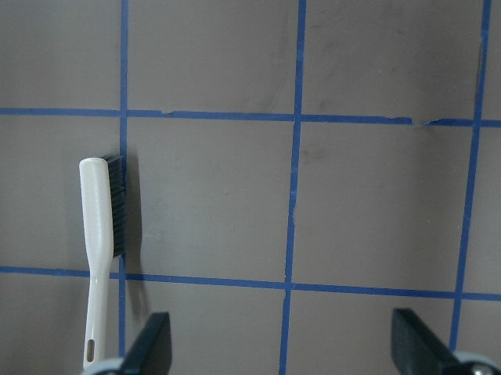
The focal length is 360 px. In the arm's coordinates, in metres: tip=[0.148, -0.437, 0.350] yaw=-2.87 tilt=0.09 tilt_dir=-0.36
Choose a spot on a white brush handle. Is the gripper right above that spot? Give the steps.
White brush handle: at (95, 179)
Going straight down, the gripper lands at: (279, 218)
Error right in the picture ~ -0.238 m
Error up in the picture ~ 0.060 m
Picture right, in the arm's axes = (cos(yaw), sin(yaw)) = (cos(-2.87), sin(-2.87)) = (-0.963, -0.268)
Picture up, in the arm's axes = (-sin(yaw), cos(yaw)) = (0.268, -0.963)
Move = error right * picture right + error up * picture up = -0.238 * (-0.963, -0.268) + 0.060 * (0.268, -0.963) = (0.245, 0.006) m
New position = tip + move = (0.148, -0.437) + (0.245, 0.006) = (0.393, -0.431) m
Distance to move = sqrt(0.245**2 + 0.006**2) = 0.245 m
Lined up (within 0.02 m)? 0.245 >= 0.02, so no
